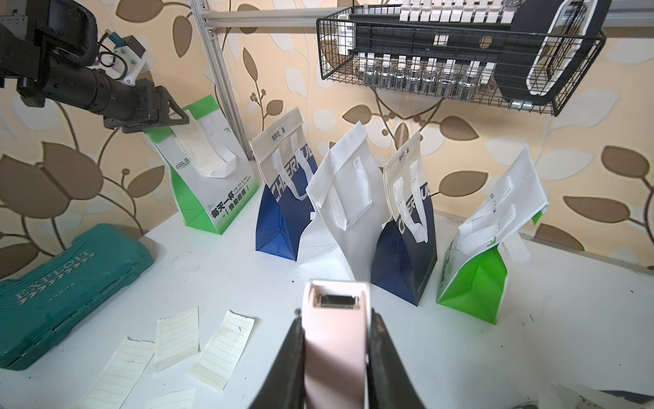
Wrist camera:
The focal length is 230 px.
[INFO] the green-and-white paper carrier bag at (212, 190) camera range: 579 mm.
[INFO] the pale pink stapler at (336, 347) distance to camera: 73 mm.
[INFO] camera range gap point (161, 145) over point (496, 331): 82 mm.
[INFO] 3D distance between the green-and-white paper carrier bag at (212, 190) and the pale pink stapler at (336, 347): 595 mm.
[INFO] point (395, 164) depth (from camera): 329 mm.
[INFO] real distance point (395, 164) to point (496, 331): 339 mm.
